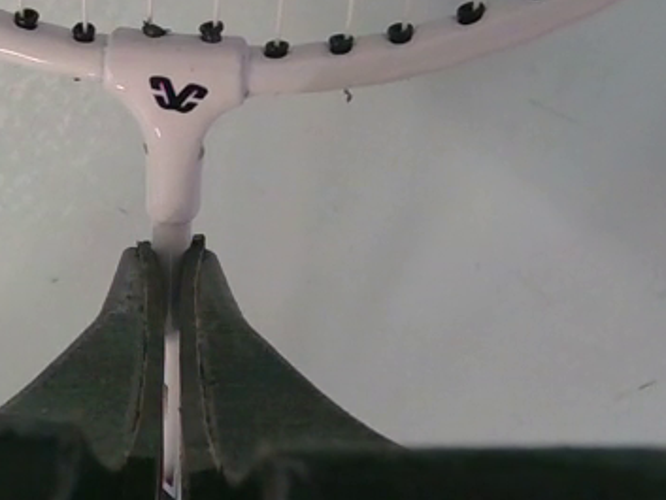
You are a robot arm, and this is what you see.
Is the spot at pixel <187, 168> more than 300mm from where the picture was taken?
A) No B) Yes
A)
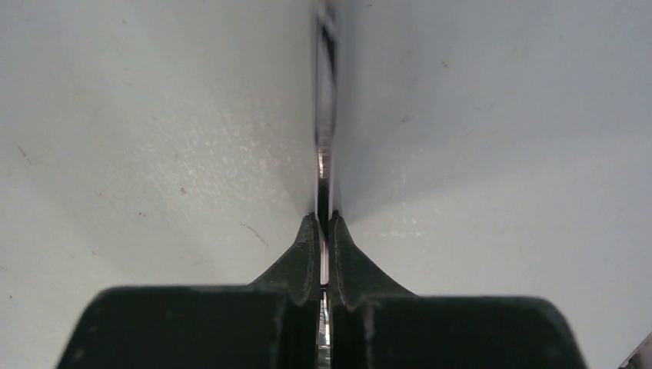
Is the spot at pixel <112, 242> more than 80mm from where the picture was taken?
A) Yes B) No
A)
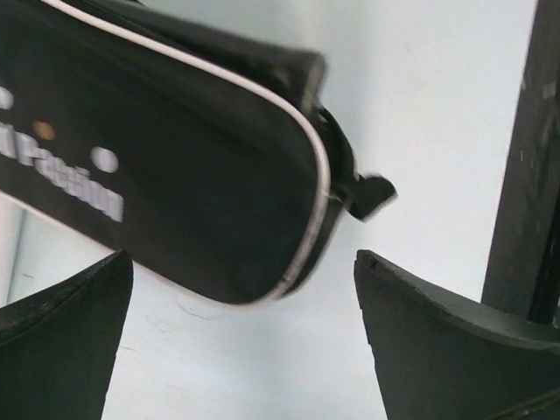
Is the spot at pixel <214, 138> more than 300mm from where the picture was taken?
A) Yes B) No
B)
